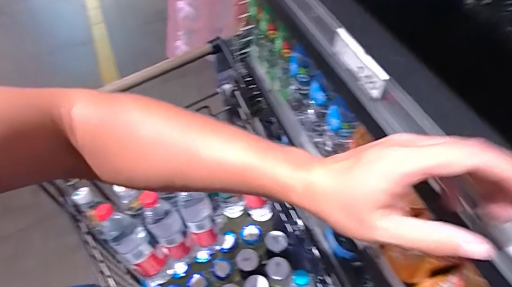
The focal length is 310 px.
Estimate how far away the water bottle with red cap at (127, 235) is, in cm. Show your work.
Opposite edges: (97, 205), (158, 273)
Physical size ~ 19.1 cm
Apparent size = sqrt((158 - 97)**2 + (273 - 205)**2) = 91 px
Distance from the camera = focal length * physical size / apparent size = 310 * 19.1 / 91 = 65.1 cm
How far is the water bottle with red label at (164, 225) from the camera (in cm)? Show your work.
Opposite edges: (142, 192), (188, 254)
Physical size ~ 16.8 cm
Apparent size = sqrt((188 - 142)**2 + (254 - 192)**2) = 77 px
Distance from the camera = focal length * physical size / apparent size = 310 * 16.8 / 77 = 67.6 cm
